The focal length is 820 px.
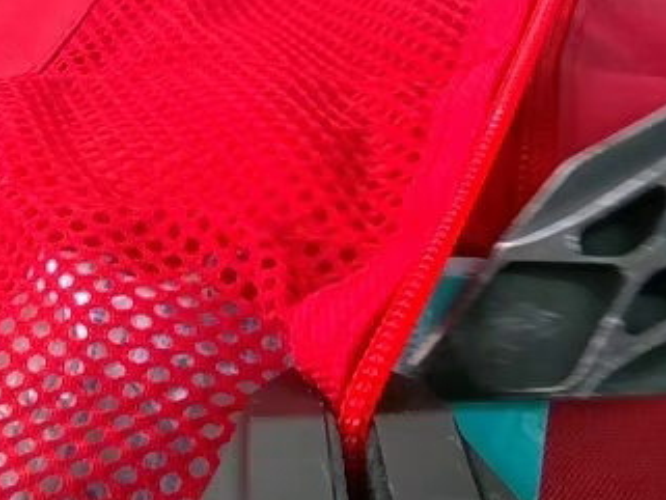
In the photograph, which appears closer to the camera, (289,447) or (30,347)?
(289,447)

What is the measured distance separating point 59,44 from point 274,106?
56 mm

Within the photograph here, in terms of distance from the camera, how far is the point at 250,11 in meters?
0.162

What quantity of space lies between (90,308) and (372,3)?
7.9 cm

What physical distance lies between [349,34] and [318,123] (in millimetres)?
26

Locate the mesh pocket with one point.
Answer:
(69, 270)

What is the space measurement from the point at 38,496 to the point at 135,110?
0.238 feet

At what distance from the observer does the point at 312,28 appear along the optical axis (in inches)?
6.11

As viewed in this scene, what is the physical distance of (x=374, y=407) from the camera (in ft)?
0.259

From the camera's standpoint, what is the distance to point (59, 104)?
15.0 centimetres

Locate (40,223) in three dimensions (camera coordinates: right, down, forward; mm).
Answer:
(-47, -4, 127)

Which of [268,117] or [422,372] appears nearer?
[422,372]

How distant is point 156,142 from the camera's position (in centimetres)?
13.8

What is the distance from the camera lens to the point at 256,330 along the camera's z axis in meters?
0.111

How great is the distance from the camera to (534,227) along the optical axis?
0.098m

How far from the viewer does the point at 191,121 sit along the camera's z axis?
0.140 meters

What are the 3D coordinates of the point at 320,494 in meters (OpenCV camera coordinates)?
(-0.001, 0.020, 0.067)

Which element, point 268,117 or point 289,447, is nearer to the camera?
point 289,447
